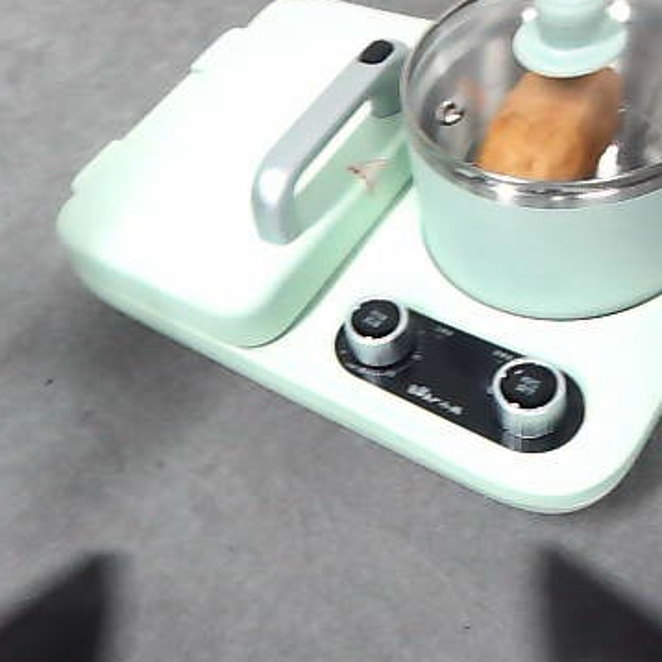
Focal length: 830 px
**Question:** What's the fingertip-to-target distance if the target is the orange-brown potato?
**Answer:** 12.6 inches

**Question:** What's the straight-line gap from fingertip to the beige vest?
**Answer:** I can't tell, because I don't see any beige vest.

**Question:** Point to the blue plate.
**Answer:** I don't see the blue plate anywhere in the frame.

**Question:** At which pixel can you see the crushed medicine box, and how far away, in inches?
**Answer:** I can't tell, because I don't see any crushed medicine box.

